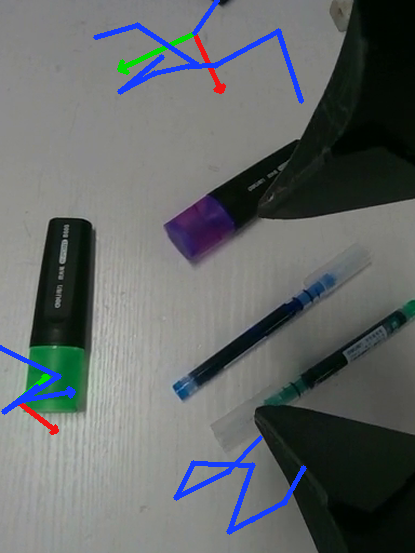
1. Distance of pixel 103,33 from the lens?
about 29.5 cm
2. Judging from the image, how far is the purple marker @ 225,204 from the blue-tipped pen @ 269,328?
about 7.5 cm
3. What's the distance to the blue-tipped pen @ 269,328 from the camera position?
about 23.4 cm
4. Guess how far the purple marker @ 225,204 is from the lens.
about 24.5 cm
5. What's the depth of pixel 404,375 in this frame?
about 23.9 cm
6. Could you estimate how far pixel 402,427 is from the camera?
about 22.9 cm
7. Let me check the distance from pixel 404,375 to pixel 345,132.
about 20.5 cm
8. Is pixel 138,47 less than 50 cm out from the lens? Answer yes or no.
yes
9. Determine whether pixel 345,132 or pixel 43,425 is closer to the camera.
pixel 345,132
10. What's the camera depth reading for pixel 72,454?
about 21.1 cm
